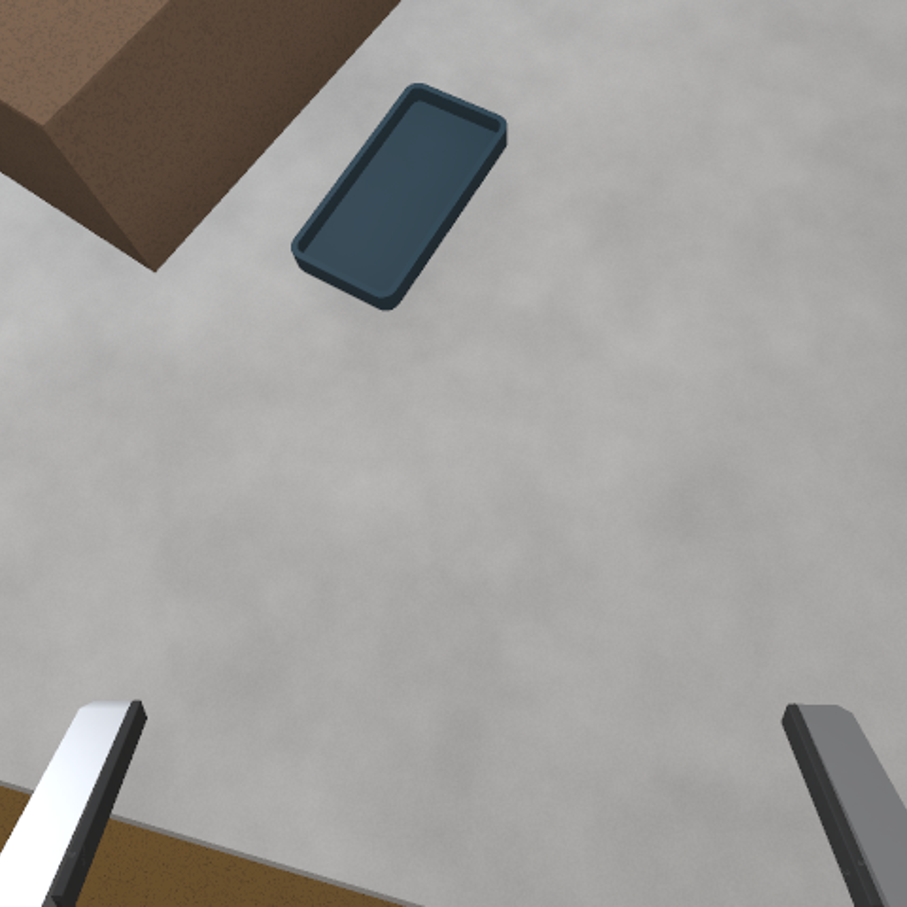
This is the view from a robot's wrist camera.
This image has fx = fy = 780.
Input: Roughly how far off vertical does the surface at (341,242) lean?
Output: About 90 degrees.
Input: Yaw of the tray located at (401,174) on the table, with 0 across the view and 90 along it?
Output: About 59 degrees.
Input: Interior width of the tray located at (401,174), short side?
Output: About 0.045 m.
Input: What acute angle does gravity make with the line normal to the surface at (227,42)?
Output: About 90 degrees.
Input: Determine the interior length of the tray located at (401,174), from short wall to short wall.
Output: About 0.095 m.
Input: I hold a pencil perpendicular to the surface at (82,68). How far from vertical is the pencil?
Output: About 0 degrees.
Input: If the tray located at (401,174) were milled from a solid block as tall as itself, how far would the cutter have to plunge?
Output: About 0.008 m.
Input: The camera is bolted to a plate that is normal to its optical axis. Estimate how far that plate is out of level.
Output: About 20 degrees.
